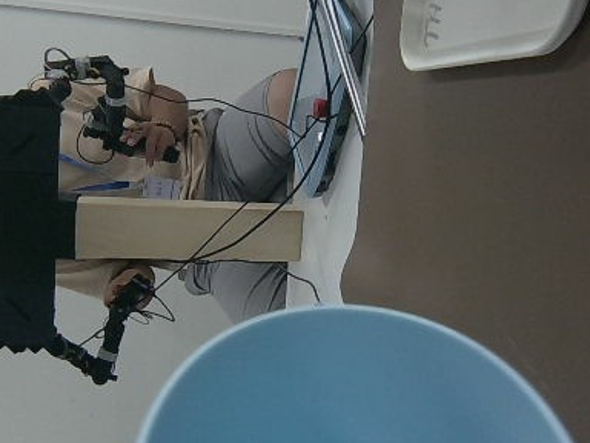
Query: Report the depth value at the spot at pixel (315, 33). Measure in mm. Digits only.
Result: 1126
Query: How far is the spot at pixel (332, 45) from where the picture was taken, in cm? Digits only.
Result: 103.4
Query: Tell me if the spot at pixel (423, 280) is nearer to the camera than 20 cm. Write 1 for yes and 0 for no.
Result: 0
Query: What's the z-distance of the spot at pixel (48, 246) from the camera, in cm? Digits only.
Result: 118.2
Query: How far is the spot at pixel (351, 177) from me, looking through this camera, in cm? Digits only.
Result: 101.4
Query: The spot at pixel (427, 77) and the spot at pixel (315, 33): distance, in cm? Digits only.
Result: 63.0
